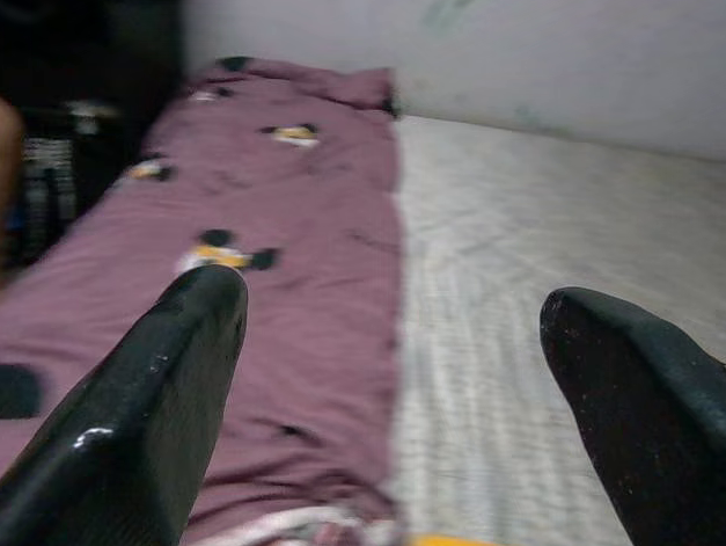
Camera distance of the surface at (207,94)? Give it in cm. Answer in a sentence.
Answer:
The surface at (207,94) is at a depth of 116.7 cm.
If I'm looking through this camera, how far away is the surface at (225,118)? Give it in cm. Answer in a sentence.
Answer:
From where the picture was taken, the surface at (225,118) is about 105.7 cm away.
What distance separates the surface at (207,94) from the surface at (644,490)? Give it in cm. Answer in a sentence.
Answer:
A string stretched from the surface at (207,94) to the surface at (644,490) would measure 126.9 cm.
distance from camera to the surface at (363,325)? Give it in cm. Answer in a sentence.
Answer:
From where the picture was taken, the surface at (363,325) is about 58.6 cm away.
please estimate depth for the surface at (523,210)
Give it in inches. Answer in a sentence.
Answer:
The distance from the camera to the surface at (523,210) is 37.8 in.
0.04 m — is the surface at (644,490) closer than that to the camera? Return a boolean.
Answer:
False
